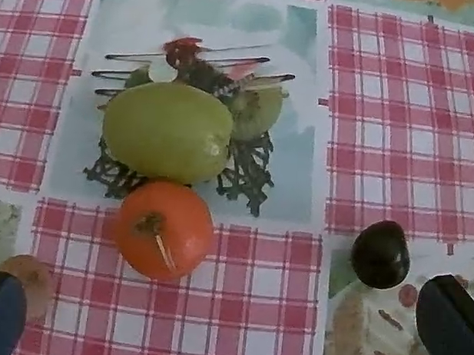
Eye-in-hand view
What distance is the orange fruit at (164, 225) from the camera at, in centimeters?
16.1 centimeters

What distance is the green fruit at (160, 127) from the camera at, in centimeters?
17.4 centimeters

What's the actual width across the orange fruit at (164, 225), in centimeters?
3.5 centimeters

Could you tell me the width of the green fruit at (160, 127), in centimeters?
4.9 centimeters

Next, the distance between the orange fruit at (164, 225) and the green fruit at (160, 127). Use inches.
1.4 inches

